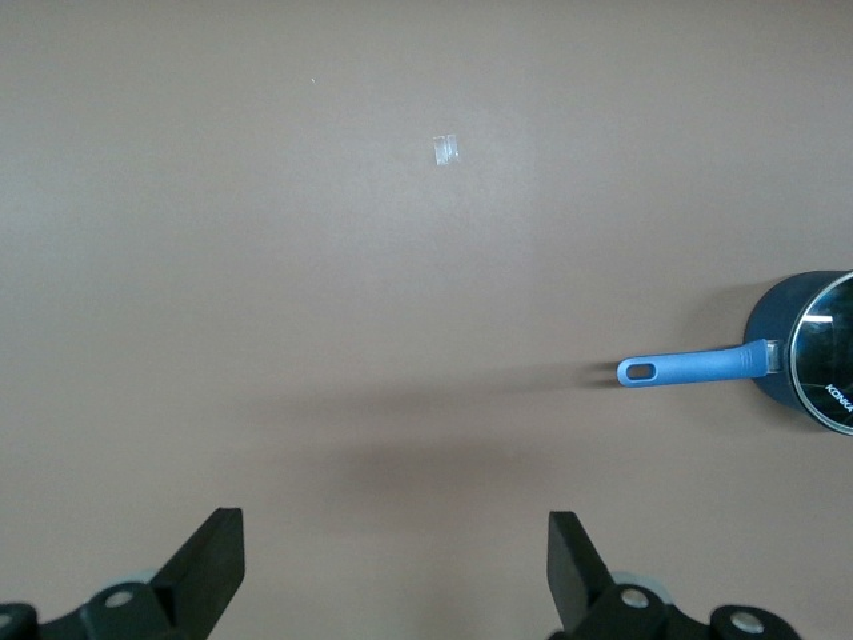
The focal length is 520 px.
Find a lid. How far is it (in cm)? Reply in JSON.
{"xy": [821, 346], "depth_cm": 49.4}
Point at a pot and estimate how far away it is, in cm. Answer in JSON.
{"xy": [795, 352], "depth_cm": 49.8}
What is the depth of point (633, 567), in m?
0.608
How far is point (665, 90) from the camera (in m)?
0.553
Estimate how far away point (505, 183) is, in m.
0.564
